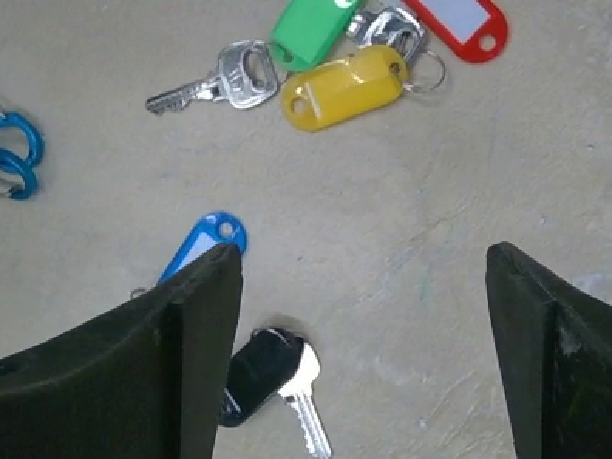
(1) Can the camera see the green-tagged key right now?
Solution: yep
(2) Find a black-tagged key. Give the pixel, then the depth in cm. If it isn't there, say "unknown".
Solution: (268, 371), 24.1 centimetres
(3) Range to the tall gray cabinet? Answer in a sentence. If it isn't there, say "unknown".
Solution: unknown
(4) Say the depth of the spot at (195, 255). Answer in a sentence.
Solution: I'd estimate 24.6 centimetres.
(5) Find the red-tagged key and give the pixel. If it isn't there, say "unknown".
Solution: (450, 0)
